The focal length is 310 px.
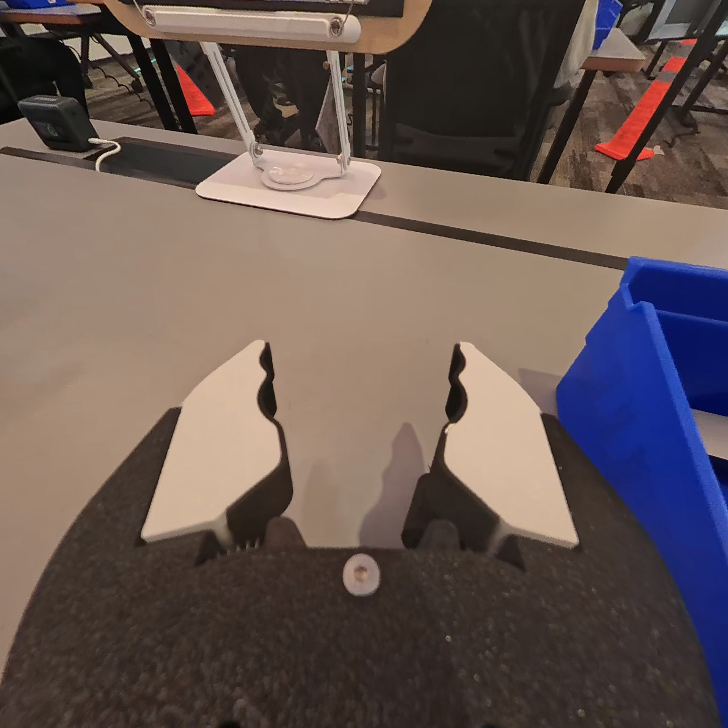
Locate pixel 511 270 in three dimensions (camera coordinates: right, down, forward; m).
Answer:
(0.151, -0.096, 0.313)

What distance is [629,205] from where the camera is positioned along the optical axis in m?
0.393

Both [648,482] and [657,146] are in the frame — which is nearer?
[648,482]

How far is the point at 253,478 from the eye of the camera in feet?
0.222

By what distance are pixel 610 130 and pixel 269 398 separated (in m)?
3.949

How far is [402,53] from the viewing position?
33.06 inches

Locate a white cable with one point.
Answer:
(116, 146)

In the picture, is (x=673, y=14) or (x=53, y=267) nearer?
(x=53, y=267)

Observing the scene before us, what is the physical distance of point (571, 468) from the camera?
72mm

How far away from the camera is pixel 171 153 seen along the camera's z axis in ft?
1.620

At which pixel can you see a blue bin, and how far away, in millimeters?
[646, 394], 121 millimeters

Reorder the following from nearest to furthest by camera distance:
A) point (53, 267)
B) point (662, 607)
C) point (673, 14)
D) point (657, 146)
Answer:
point (662, 607) < point (53, 267) < point (673, 14) < point (657, 146)

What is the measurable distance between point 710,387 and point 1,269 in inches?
23.93

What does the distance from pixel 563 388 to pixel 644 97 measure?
3.228 metres

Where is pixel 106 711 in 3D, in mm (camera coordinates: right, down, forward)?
(-31, 41, 36)

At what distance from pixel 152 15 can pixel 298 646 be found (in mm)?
484

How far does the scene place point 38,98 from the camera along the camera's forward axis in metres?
0.462

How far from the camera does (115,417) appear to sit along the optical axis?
0.213 m

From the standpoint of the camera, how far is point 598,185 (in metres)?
2.053
